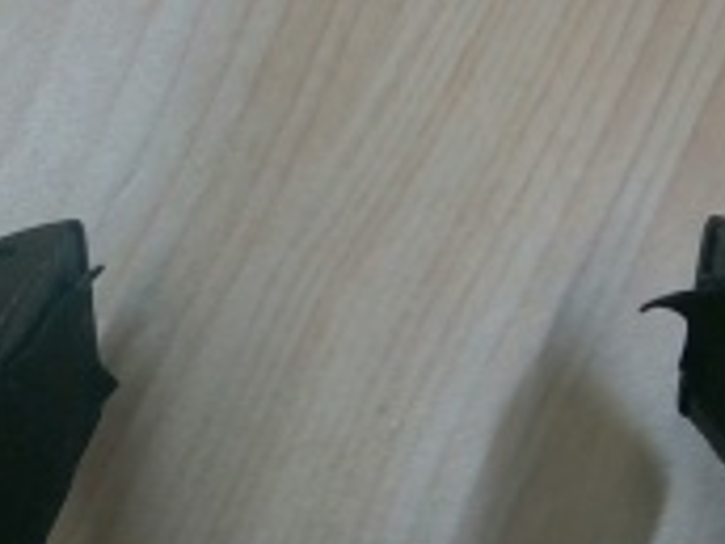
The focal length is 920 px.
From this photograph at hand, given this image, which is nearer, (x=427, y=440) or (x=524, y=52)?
(x=427, y=440)

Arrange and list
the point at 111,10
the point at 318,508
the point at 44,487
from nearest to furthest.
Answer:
1. the point at 44,487
2. the point at 318,508
3. the point at 111,10

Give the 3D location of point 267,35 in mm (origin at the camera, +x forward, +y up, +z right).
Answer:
(124, 32, -13)

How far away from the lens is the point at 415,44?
0.416 ft

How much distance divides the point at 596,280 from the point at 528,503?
0.030 m

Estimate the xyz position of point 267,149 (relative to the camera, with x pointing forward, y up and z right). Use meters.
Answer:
(0.118, 0.016, -0.012)

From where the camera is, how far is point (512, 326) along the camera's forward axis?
11.3 cm

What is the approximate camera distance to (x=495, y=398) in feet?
0.360

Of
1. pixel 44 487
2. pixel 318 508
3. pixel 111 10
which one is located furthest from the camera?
pixel 111 10

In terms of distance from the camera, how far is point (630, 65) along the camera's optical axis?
0.429ft

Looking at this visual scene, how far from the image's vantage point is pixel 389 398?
0.353ft

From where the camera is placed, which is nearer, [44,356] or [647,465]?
[44,356]

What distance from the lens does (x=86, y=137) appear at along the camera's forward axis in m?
0.115

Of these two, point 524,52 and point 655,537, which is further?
point 524,52

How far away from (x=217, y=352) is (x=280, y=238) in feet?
0.054

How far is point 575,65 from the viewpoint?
13.0 centimetres

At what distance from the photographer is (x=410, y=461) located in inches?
4.14

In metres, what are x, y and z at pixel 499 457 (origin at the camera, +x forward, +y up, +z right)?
(0.107, -0.022, 0.016)

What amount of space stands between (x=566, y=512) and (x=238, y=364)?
4.2cm

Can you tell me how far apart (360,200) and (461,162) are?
15 millimetres

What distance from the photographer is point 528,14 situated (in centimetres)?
13.2

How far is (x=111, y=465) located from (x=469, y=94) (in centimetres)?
6.7
